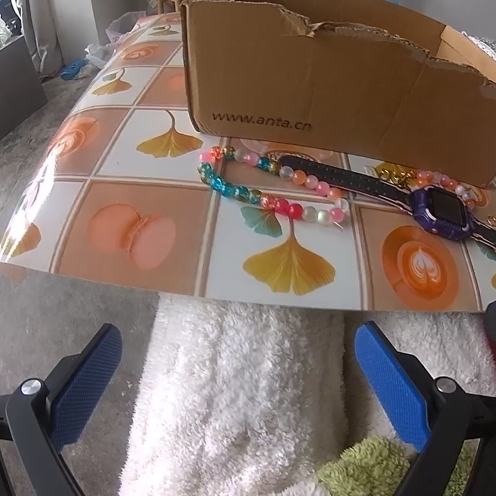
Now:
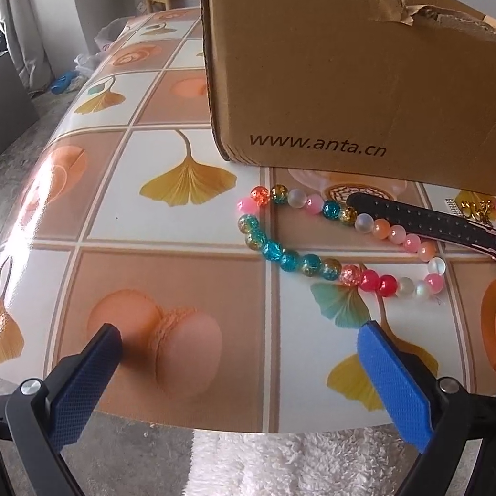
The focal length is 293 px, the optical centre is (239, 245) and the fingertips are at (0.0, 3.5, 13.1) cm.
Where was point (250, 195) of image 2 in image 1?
[208, 151]
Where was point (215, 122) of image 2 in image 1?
[189, 105]
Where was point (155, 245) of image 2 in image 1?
[141, 179]
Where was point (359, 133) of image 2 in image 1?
[288, 113]
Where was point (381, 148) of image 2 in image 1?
[306, 124]
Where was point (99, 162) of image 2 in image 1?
[108, 128]
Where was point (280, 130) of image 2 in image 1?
[232, 110]
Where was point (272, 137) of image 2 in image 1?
[227, 115]
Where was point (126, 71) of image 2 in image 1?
[133, 65]
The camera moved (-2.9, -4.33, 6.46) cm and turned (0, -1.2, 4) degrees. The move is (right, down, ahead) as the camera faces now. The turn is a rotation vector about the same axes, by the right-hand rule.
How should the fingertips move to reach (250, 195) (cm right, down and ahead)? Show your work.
Same point in image 1: (208, 151)
Lens distortion: small
With the camera's turn undone = (208, 151) rotated by (0, 1.2, -4) degrees = (208, 153)
Shift in x = 208 - 250 = -42 px
Pixels from centre = 208 - 239 = -31 px
Depth = (focal length · move right - pixels from centre · move ahead) / shift = (293 · (-2.9) - (-31) · 6.46) / (-42) = (-849.7 - (-200.26)) / (-42) = -649.44 / (-42) = 15.5 cm
Right of the camera = (x - centre x) · depth / focal length = (250 - 239) · 15.5 / 293 = 0.6 cm
Down from the camera = (y - centre y) · depth / focal length = (195 - 245) · 15.5 / 293 = -2.6 cm
From the fingertips = (right, down, depth) - fingertips = (0.6, -2.6, 15.5) - (0.0, 3.5, 13.1) = (0.6, -6.1, 2.4) cm
Between the fingers? no
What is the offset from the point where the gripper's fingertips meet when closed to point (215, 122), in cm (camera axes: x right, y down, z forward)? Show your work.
Same point in image 1: (189, 105)
Lens distortion: too large to triangulate
Depth by eye ≈ 14.1 cm
Right of the camera ≈ -1.3 cm
Down from the camera ≈ -6.3 cm
From the fingertips = (right, down, depth) - fingertips = (-1.3, -6.3, 14.1) - (0.0, 3.5, 13.1) = (-1.3, -9.8, 1.0) cm
Between the fingers? no
